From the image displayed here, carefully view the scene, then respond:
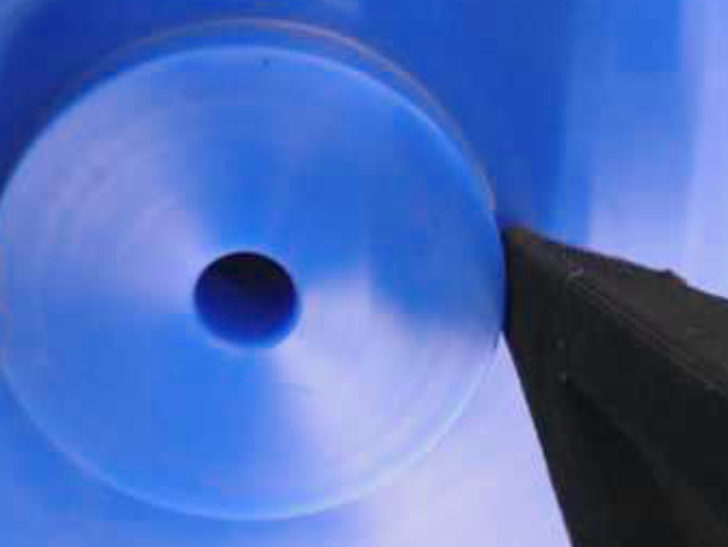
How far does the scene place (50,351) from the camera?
166 millimetres

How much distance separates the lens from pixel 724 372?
0.11 metres

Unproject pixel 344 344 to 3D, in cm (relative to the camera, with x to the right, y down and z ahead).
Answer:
(-0.2, 0.9, 16.9)

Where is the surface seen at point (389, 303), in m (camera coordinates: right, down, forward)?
(0.003, 0.004, 0.167)

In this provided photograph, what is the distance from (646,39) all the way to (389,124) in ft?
0.12

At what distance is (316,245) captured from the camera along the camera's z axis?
0.538 feet

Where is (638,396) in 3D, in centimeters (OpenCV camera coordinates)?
(2.5, 1.1, 13.0)

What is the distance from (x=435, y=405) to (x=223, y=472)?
28 millimetres

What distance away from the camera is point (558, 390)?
157 mm

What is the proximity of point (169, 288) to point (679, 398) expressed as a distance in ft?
0.22

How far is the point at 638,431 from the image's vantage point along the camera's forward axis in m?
0.13

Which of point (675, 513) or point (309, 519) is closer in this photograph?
point (675, 513)

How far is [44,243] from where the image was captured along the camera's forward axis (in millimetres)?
161

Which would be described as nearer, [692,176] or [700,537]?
[700,537]

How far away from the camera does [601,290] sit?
0.14m

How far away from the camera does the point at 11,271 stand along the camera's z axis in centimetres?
16.2

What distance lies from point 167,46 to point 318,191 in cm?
2.5

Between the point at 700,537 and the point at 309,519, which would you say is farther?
the point at 309,519

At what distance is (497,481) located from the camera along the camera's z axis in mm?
198
